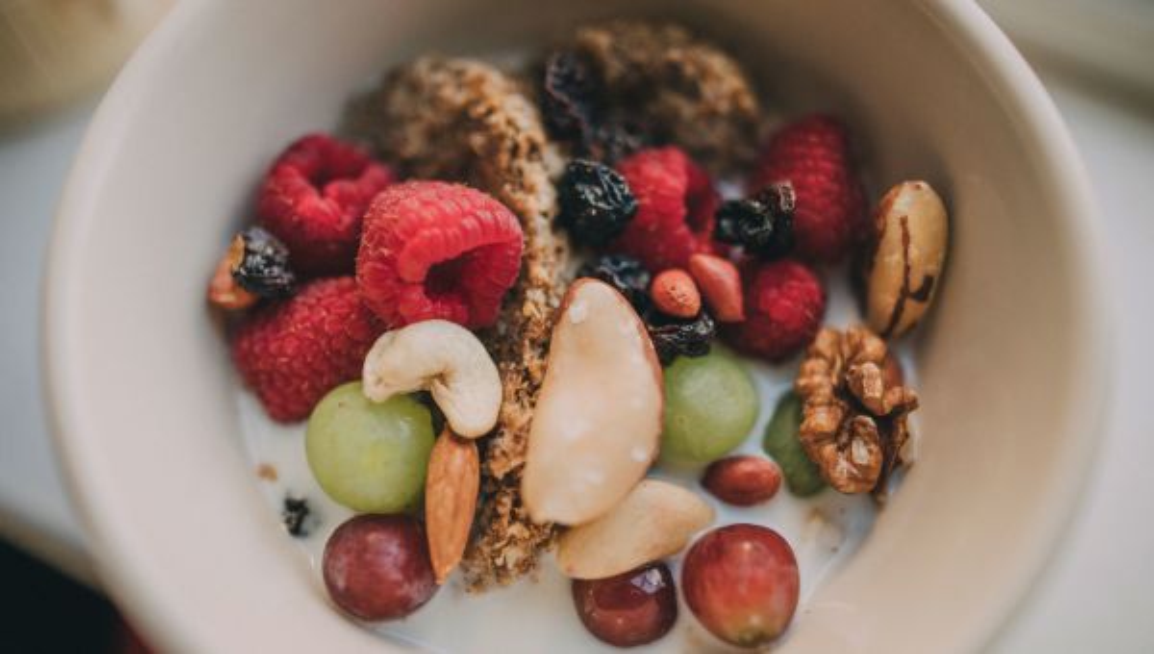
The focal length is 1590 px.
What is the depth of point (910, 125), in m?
0.244
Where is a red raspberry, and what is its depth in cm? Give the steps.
Location: (437, 254)
Opposite edges: (356, 258), (520, 251)
Apparent size = √((520 - 356)² + (258 - 251)²) = 164 px
Real size ≈ 2.3 cm
Depth = focal length · real size / apparent size = 1590 · 2.3 / 164 = 22.3 cm
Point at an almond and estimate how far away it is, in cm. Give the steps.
Location: (633, 531)
Opposite edges: (558, 564), (702, 501)
Apparent size = √((702 - 558)² + (564 - 501)²) = 157 px
Real size ≈ 2.3 cm
Depth = focal length · real size / apparent size = 1590 · 2.3 / 157 = 23.3 cm
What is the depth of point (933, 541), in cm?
22.8
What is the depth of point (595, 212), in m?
0.238
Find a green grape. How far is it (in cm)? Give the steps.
Location: (370, 449)
Opposite edges: (314, 408), (422, 491)
Apparent size = √((422 - 314)² + (491 - 408)²) = 136 px
Real size ≈ 2.0 cm
Depth = focal length · real size / apparent size = 1590 · 2.0 / 136 = 23.4 cm
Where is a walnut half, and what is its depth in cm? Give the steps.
Location: (852, 410)
Opposite edges: (843, 331), (864, 491)
Apparent size = √((864 - 843)² + (491 - 331)²) = 161 px
Real size ≈ 2.4 cm
Depth = focal length · real size / apparent size = 1590 · 2.4 / 161 = 23.7 cm
